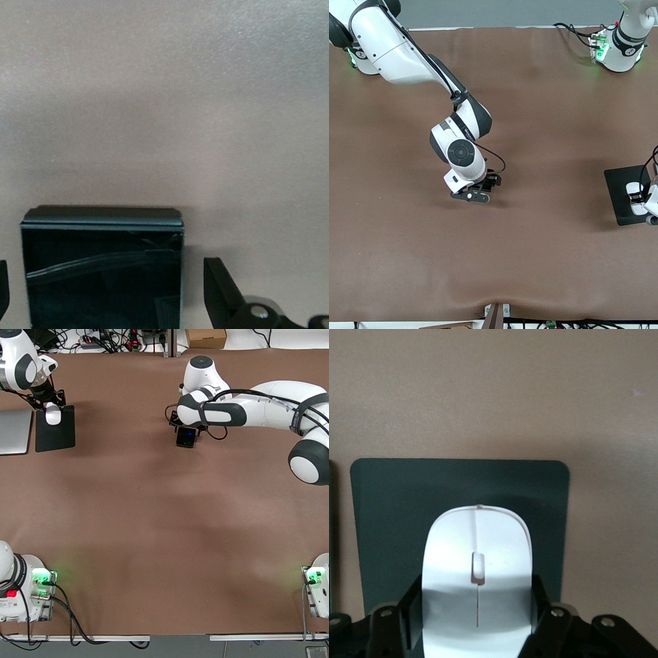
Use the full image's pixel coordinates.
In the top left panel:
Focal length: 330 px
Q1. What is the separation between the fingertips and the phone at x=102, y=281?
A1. 0.8in.

